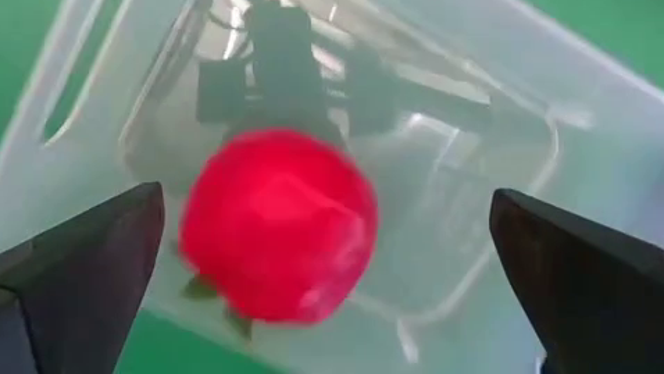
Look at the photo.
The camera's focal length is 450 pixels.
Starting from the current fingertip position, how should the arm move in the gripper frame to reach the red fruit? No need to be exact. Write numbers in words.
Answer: Left by thirteen millimetres / down by seventeen millimetres / forward by twenty-two millimetres.
